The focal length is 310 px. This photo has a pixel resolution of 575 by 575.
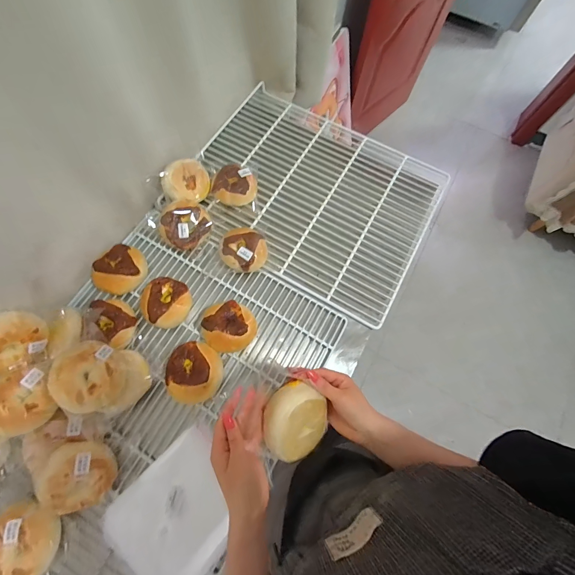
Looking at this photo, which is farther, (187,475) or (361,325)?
(361,325)

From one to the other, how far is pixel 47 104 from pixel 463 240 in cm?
178.6

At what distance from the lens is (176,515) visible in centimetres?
52.8

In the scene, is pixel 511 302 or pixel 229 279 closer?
pixel 229 279

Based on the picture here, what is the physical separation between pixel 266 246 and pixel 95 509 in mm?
560

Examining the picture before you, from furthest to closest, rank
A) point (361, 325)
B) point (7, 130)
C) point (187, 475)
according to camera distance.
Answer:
point (361, 325)
point (187, 475)
point (7, 130)

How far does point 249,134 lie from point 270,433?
722mm

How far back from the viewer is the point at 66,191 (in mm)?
493

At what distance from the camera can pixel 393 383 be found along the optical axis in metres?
1.334

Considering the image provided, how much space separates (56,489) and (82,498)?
1.64 inches

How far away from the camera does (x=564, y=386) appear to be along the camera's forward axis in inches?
54.73

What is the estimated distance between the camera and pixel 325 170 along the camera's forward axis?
784mm

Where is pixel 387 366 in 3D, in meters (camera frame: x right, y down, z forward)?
(0.419, 0.326, 1.345)

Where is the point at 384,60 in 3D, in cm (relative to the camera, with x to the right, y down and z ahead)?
(41.4, -98.1, 129.8)

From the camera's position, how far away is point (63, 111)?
1.422 ft

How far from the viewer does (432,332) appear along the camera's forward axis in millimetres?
1404

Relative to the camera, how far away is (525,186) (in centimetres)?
163.4

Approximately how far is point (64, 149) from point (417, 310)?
137.4 centimetres

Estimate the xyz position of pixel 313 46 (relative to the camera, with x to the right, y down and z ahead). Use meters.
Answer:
(0.062, -0.602, 0.740)

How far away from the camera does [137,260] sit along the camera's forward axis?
0.629 meters

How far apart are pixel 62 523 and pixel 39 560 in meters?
0.047

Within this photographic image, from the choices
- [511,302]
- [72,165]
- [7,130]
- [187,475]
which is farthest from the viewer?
[511,302]

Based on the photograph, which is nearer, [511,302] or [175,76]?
[175,76]
